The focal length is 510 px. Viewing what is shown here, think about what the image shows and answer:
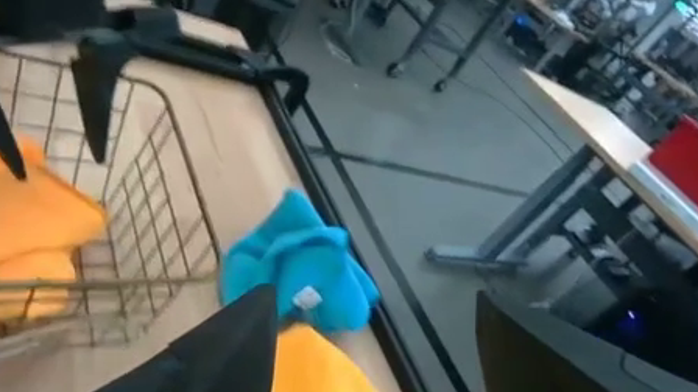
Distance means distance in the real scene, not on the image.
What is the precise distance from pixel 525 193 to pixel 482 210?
0.719 meters

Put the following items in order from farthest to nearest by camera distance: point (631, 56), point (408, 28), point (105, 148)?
1. point (631, 56)
2. point (408, 28)
3. point (105, 148)

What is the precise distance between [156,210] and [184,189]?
5.2 centimetres

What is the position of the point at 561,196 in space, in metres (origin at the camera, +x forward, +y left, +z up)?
(2.408, -0.992, -0.006)

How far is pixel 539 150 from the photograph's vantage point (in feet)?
14.084

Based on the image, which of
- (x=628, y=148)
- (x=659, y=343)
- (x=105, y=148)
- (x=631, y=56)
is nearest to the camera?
(x=105, y=148)

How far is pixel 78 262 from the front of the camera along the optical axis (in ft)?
1.349

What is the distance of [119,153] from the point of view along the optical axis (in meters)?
0.530

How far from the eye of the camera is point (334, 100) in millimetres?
2966

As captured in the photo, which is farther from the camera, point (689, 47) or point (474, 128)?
point (689, 47)

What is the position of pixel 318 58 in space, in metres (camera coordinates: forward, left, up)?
(3.306, 0.203, 0.890)

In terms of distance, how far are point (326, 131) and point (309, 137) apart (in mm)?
162

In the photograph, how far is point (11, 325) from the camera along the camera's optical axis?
0.342 m

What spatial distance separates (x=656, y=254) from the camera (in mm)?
2158

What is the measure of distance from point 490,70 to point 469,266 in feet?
10.728

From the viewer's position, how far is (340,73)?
3302 mm

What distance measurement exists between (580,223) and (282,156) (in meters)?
2.441

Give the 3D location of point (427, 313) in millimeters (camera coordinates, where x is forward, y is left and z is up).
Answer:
(1996, -308, -466)

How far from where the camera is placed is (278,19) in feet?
7.512

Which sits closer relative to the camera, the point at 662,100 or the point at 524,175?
the point at 524,175

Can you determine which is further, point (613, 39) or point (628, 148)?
point (613, 39)

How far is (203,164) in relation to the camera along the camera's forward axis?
23.32 inches

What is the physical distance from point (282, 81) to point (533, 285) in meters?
2.180
